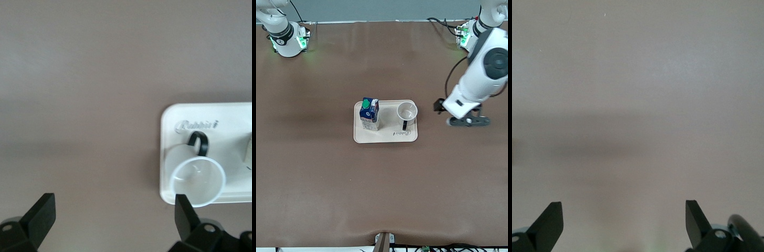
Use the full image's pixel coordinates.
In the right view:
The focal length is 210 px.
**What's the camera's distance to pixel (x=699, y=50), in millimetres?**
560

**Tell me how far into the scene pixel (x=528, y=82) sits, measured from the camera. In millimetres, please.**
599

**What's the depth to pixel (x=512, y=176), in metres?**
0.657

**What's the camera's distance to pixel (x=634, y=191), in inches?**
25.5

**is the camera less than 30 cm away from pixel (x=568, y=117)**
No.

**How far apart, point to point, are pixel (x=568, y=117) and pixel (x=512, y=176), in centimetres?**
27.3

